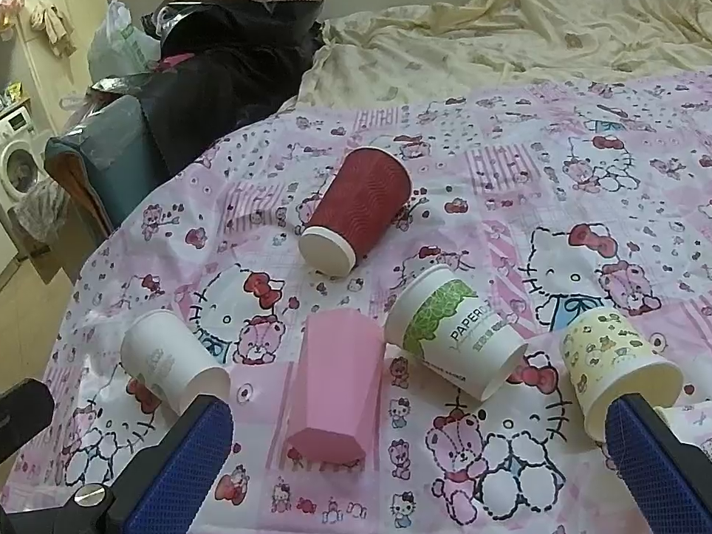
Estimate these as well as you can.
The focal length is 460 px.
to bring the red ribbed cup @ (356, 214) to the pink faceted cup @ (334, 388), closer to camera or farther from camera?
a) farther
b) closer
b

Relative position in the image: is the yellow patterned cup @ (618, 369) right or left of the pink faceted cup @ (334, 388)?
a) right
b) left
a

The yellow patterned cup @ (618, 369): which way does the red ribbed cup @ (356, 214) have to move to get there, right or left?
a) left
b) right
b

